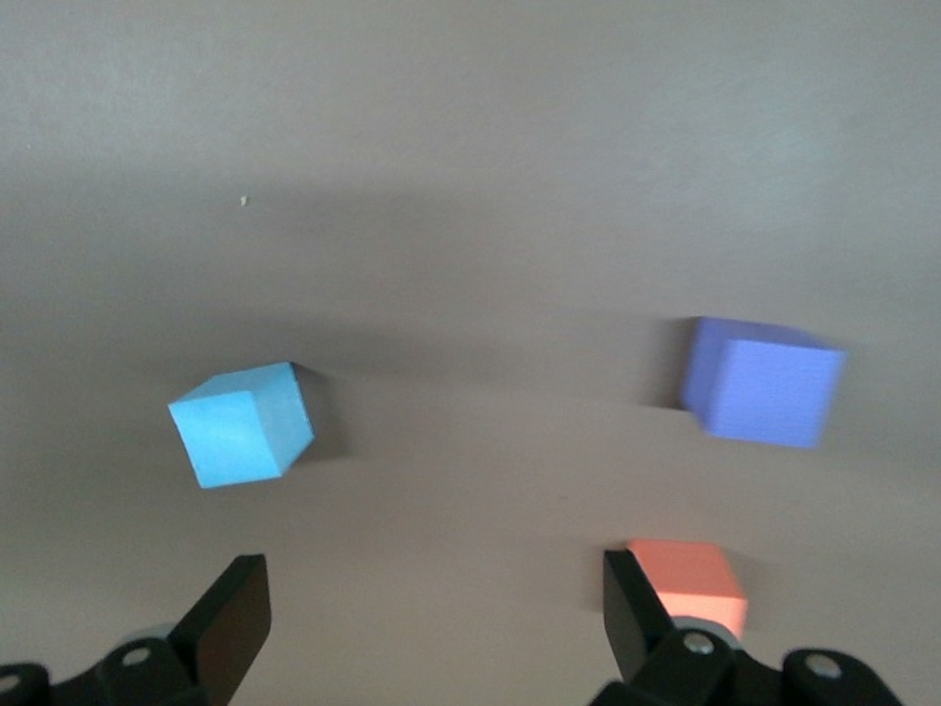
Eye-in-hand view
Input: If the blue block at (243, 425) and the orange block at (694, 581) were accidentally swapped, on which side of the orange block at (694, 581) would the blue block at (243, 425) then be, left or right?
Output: right
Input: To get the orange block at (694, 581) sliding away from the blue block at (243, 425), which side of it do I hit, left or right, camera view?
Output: left
